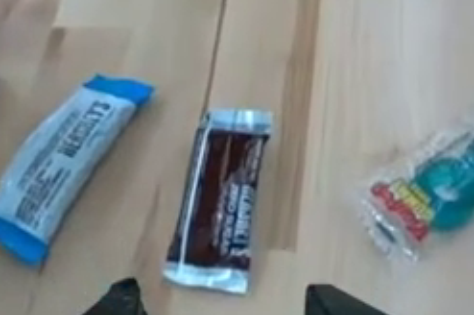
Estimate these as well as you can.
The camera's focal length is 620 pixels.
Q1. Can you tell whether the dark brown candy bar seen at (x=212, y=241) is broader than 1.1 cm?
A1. Yep

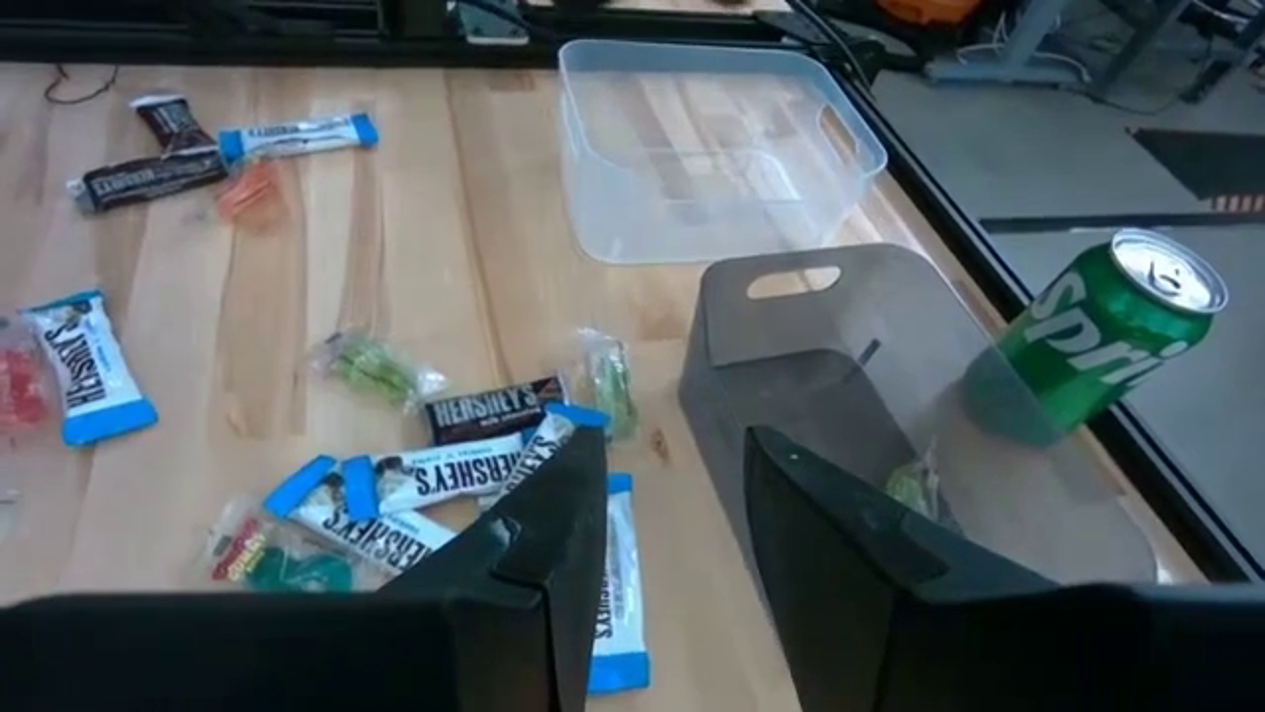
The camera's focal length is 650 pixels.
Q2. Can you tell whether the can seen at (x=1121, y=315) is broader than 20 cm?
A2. Nope

